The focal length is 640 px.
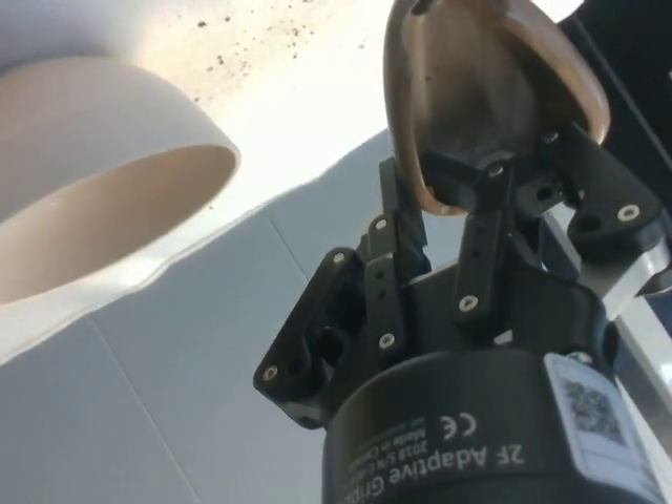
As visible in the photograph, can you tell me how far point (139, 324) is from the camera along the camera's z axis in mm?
1210

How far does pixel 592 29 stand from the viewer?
218.0cm

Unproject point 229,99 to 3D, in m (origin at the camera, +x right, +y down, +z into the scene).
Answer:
(-0.062, -0.094, 0.367)

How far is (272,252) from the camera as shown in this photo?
1.208 meters

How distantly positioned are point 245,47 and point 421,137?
15.1cm

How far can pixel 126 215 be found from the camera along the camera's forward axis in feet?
1.020

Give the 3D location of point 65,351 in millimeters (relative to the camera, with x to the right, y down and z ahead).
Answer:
(-512, 165, 1211)

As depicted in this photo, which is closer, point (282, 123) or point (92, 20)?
point (92, 20)

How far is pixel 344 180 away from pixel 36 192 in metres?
1.012

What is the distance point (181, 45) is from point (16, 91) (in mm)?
84

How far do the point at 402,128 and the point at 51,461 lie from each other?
4.032ft

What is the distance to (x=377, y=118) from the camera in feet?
1.988

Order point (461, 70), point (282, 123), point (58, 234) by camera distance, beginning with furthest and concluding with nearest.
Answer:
point (282, 123) > point (58, 234) > point (461, 70)

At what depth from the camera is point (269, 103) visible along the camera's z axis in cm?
40.9

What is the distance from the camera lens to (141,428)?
1215mm

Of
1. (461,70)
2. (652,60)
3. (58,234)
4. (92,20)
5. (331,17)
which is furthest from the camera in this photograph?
(652,60)

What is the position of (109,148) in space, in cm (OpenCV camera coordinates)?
(-7.5, -3.8, 21.2)

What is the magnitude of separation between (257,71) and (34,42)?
0.148 m

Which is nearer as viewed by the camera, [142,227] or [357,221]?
[142,227]

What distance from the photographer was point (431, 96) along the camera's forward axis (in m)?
0.202

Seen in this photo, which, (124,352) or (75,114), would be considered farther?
(124,352)

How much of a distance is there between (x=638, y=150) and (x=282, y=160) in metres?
1.978

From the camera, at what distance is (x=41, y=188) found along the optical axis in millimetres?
201
